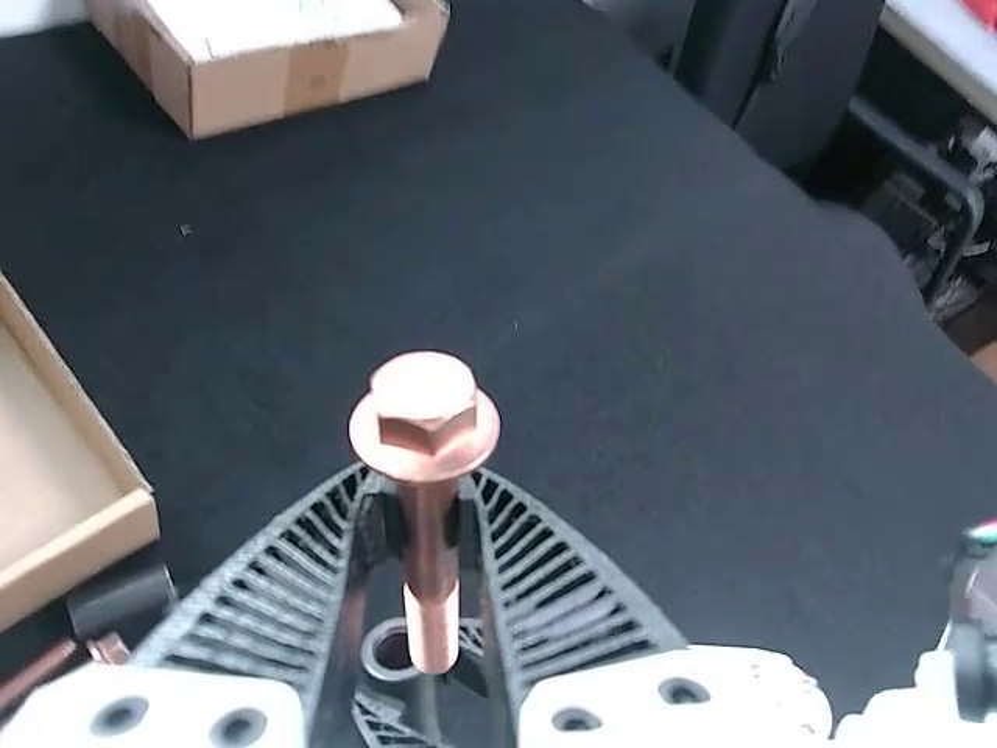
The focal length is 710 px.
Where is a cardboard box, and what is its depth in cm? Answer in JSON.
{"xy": [212, 97], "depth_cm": 39.2}
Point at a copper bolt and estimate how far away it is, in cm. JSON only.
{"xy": [424, 427], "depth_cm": 10.2}
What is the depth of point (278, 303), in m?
0.357
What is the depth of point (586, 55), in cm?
60.7
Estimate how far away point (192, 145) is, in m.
0.398
